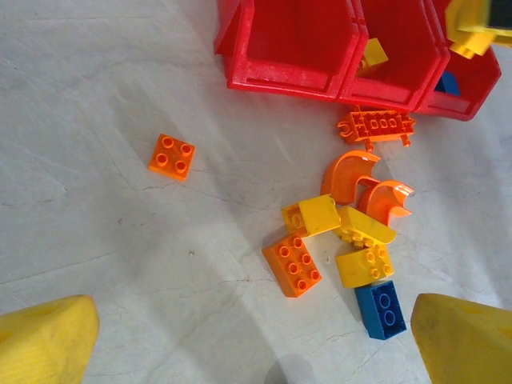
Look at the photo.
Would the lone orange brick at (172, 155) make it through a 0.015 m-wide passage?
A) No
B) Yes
A)
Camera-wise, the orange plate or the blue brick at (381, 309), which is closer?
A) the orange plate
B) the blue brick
B)
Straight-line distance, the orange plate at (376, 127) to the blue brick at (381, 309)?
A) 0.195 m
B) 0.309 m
A)
